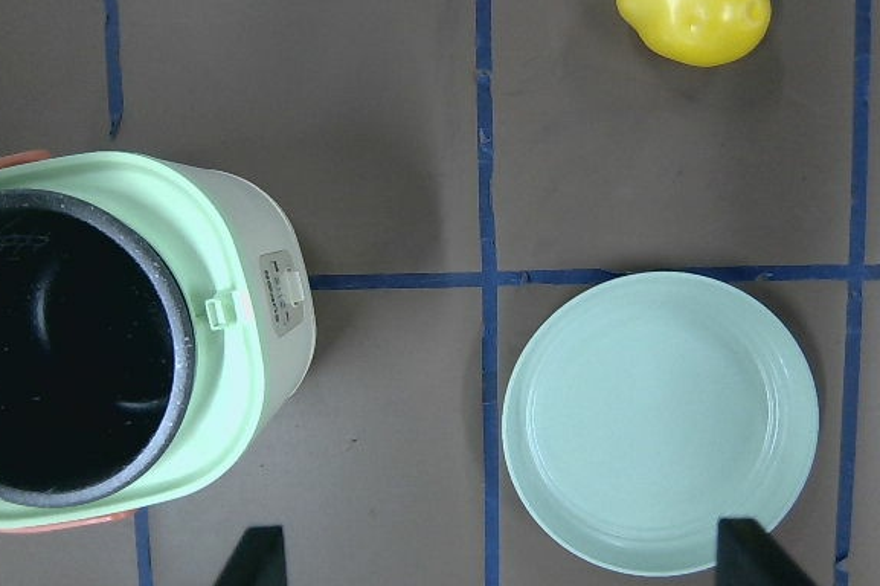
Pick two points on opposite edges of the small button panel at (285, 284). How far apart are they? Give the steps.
Actual size ≈ 4.4 cm
Edge pixels: (278, 250), (295, 328)
Size in the image = √((295 - 278)² + (328 - 250)²) = 80 px
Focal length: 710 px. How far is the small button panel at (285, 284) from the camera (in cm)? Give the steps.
Distance = focal length · actual size / size in the image = 710 · 4.4 / 80 = 39.1 cm
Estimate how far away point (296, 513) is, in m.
0.494
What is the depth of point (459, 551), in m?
0.493
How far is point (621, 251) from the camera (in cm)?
46.6
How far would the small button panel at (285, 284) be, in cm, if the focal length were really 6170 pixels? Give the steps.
Distance = focal length · actual size / size in the image = 6170 · 4.4 / 80 = 339.4 cm
